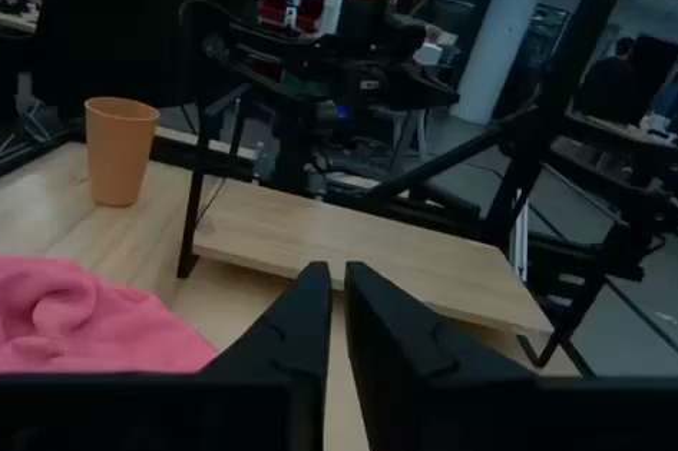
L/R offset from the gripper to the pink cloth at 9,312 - Left by 23.7 centimetres.
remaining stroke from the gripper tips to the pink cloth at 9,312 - 21.0 centimetres.
